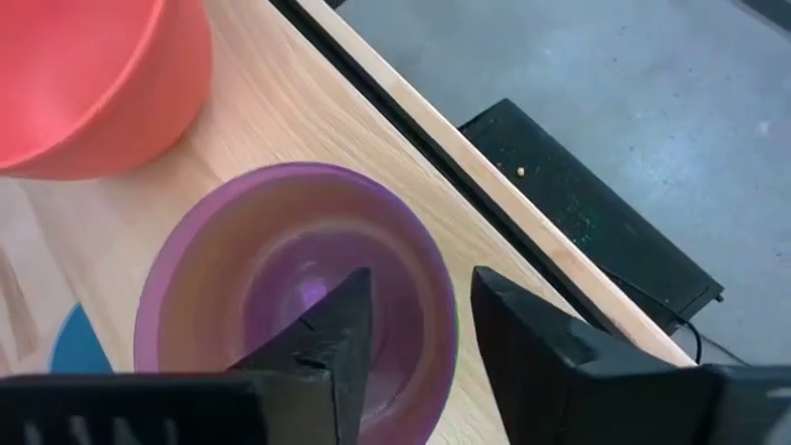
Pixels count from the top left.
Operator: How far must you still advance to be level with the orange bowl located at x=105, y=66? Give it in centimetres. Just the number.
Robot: 17.6
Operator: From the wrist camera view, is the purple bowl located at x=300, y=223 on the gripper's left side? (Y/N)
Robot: Y
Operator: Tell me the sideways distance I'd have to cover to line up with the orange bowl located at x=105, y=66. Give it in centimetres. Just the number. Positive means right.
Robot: -19.2
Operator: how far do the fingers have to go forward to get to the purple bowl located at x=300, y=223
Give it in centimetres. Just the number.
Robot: 6.1
